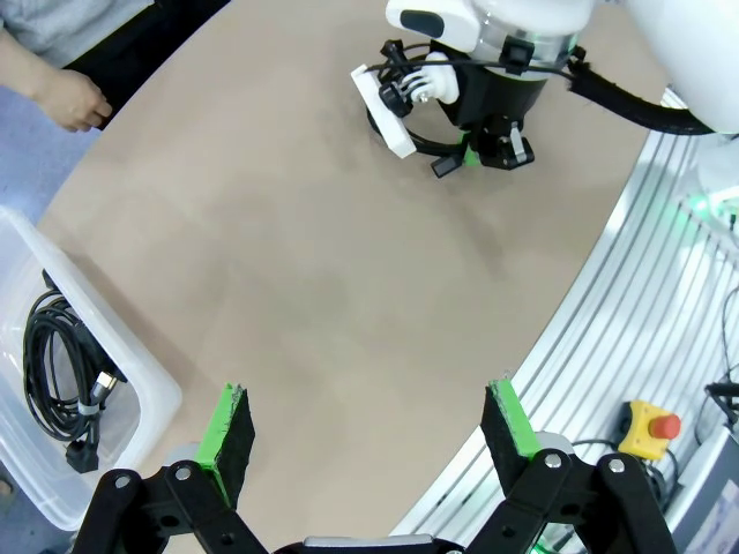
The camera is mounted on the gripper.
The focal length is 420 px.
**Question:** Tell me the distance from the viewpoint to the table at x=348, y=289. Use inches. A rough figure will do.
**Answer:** I'd estimate 17 inches.

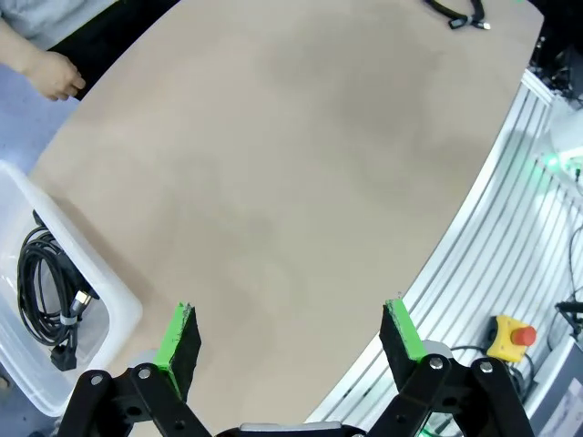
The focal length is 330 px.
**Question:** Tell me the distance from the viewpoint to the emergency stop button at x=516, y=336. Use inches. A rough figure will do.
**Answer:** I'd estimate 19 inches.

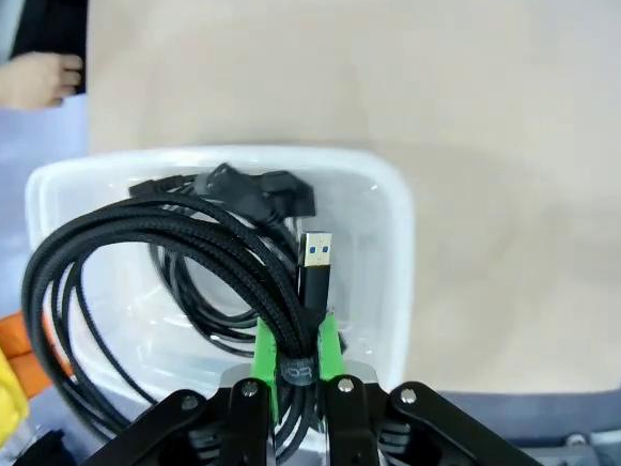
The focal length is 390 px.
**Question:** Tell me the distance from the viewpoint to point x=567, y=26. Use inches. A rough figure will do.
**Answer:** I'd estimate 9 inches.

